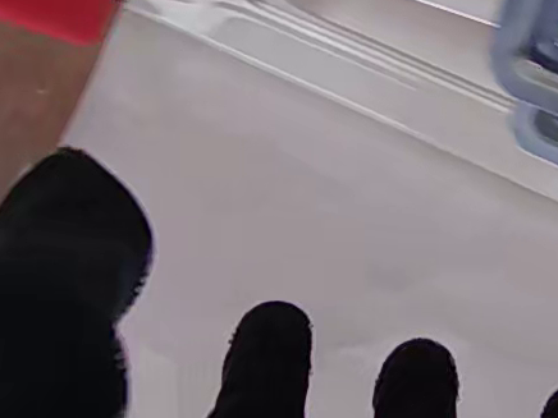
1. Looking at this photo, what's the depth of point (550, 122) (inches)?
9.9
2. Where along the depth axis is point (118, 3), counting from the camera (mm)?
603
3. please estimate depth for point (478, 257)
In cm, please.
51.3
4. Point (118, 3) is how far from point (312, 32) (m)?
0.173
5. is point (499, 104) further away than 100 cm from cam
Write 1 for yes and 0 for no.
0
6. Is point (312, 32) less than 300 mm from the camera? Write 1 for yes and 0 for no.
0
